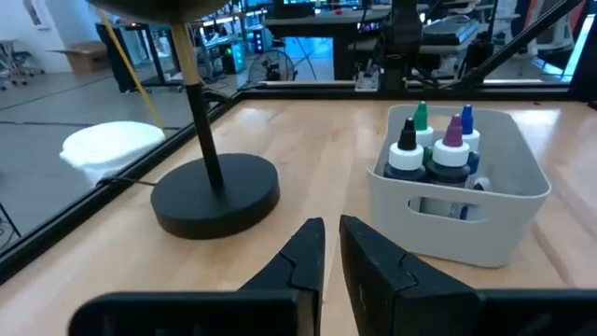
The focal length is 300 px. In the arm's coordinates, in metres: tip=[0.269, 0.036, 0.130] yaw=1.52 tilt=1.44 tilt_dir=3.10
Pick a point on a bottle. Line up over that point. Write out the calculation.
Bottle: at (446, 166)
Where the gripper would land: below the image
Gap right in the image: about 0.107 m
Gap up in the image: about 0.135 m
Image right, in the arm's axes = (cos(yaw), sin(yaw)) = (cos(1.52), sin(1.52)) = (0.051, 0.999)
Image up, in the arm's axes = (-sin(yaw), cos(yaw)) = (-0.999, 0.051)
Move = gap right * image right + gap up * image up = 0.107 * (0.051, 0.999) + 0.135 * (-0.999, 0.051) = (-0.129, 0.114) m
Target = tip + move = (0.269, 0.036) + (-0.129, 0.114) = (0.140, 0.150) m
Length of the move = sqrt((-0.129)^2 + 0.114^2) = 0.172 m
Lined up to begin with (within 0.02 m)? 0.172 >= 0.02, so no
